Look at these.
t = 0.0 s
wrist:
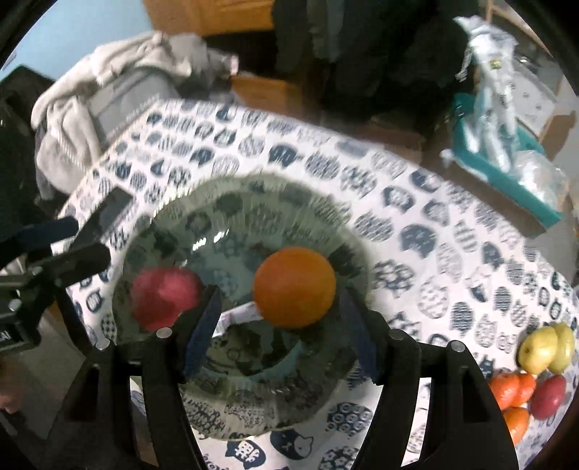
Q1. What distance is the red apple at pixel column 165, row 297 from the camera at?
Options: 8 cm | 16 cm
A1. 16 cm

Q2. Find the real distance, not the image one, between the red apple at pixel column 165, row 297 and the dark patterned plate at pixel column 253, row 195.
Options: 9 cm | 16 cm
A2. 16 cm

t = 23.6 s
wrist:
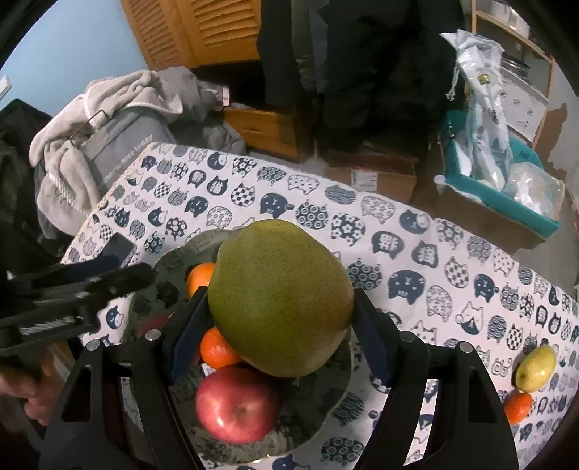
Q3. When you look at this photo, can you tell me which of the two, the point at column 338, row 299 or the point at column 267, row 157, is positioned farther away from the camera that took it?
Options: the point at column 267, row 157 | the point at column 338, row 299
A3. the point at column 267, row 157

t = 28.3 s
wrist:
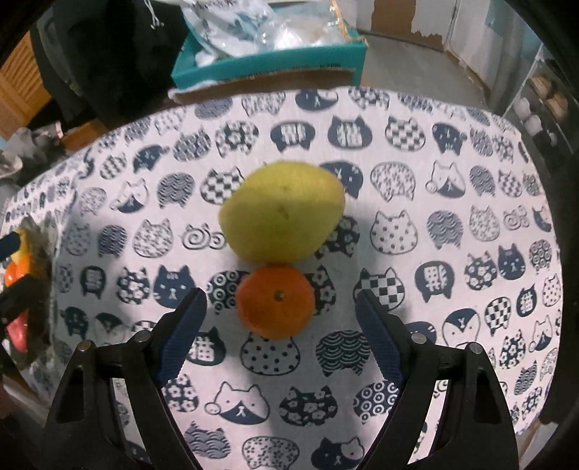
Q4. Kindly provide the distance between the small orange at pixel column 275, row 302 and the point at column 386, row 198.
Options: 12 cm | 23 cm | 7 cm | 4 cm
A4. 12 cm

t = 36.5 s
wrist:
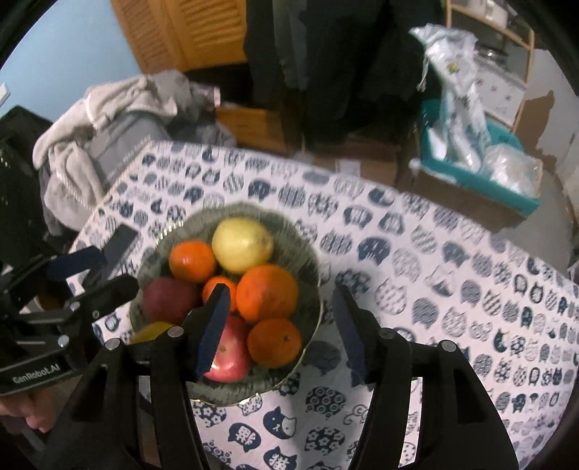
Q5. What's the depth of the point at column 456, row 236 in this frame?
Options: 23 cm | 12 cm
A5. 23 cm

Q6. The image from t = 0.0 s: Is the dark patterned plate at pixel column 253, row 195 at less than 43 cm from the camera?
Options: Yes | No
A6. Yes

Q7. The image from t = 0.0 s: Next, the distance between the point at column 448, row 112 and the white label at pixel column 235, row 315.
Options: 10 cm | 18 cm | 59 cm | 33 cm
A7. 59 cm

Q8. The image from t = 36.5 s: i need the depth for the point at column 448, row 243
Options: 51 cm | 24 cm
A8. 24 cm

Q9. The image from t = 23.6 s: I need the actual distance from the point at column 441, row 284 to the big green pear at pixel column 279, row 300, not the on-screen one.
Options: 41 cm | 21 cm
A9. 21 cm

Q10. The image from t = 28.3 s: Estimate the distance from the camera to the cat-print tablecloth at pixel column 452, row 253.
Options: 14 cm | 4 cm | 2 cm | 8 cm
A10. 14 cm

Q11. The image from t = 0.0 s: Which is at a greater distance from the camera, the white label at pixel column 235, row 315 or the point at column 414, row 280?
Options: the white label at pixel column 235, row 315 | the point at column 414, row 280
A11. the white label at pixel column 235, row 315

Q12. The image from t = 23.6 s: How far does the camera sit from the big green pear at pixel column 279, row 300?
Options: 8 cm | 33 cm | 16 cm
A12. 8 cm

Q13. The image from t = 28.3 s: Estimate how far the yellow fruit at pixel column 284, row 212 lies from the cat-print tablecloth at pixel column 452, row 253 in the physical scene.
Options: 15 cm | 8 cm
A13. 15 cm

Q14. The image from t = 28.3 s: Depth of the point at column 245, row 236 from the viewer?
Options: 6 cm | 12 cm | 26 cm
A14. 12 cm

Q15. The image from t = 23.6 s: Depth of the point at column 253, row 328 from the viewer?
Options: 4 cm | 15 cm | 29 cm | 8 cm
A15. 8 cm

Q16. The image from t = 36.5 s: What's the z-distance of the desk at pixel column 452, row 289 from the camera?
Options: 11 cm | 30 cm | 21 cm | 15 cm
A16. 21 cm

